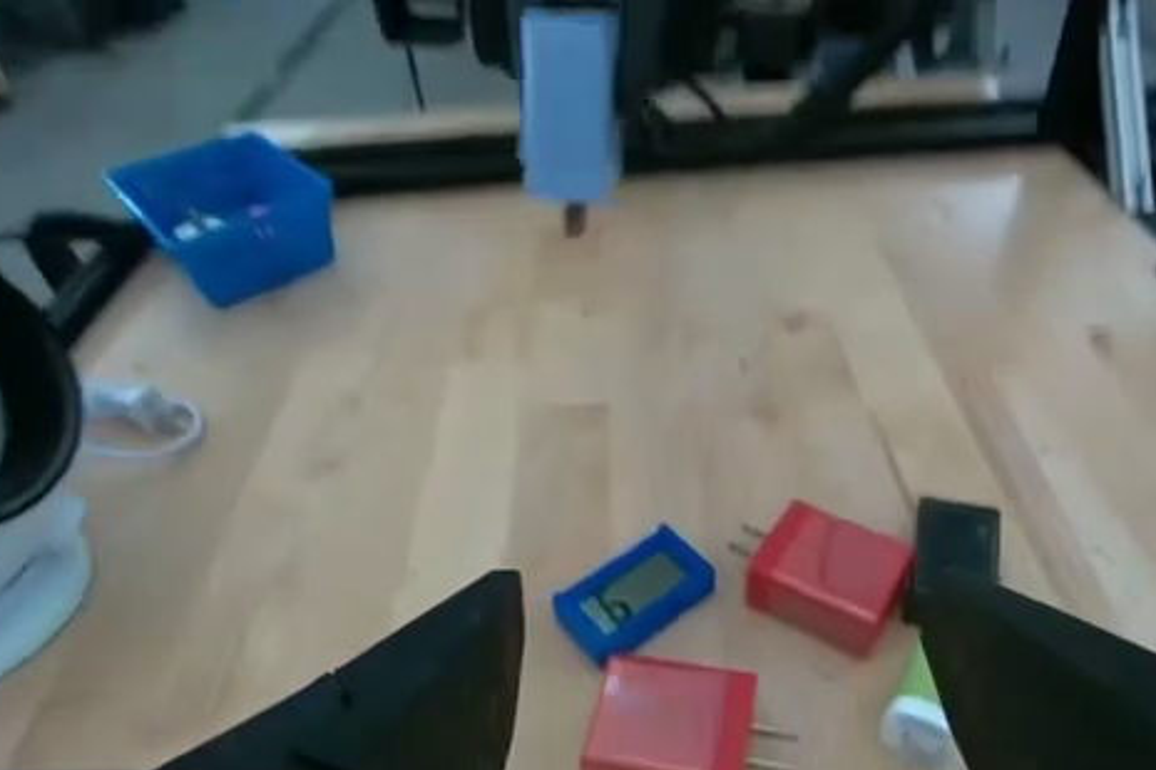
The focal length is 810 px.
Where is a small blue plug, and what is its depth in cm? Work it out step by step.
Pixel: (635, 592)
Opposite edges: (570, 637), (699, 554)
Span in the image = √((699 - 570)² + (637 - 554)²) = 153 px
Physical span ≈ 6.5 cm
Depth = focal length · physical span / span in the image = 810 · 6.5 / 153 = 34.4 cm
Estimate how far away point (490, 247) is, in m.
0.578
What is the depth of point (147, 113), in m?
3.258
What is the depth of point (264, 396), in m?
0.465
